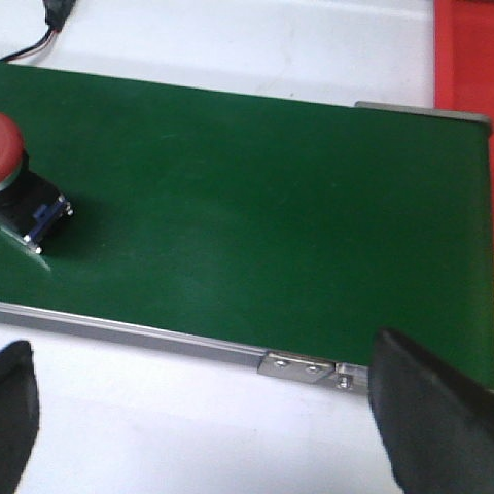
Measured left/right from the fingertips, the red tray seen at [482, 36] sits 0.216m to the right.
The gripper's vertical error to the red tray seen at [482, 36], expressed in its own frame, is 0.077m up.
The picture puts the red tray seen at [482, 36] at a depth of 0.390m.
